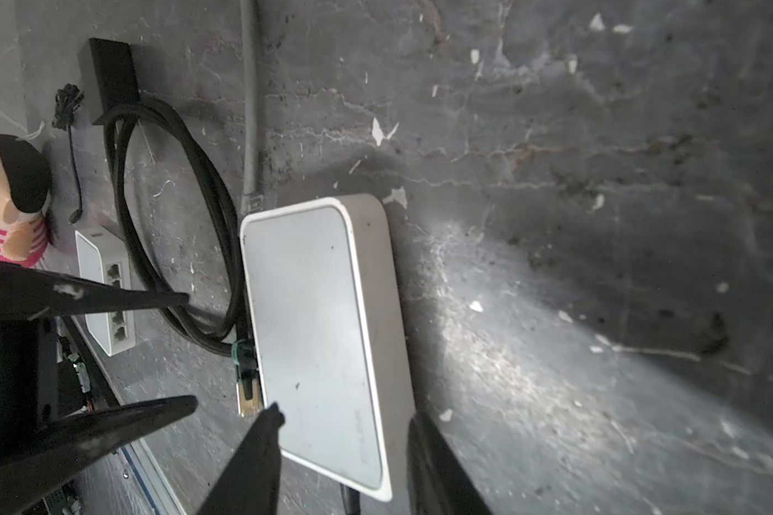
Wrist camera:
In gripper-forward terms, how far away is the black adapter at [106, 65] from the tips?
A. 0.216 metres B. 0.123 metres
A
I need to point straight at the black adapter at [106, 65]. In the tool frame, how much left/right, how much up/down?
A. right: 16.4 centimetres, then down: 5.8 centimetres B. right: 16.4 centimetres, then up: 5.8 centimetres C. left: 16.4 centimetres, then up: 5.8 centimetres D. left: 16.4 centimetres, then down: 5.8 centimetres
C
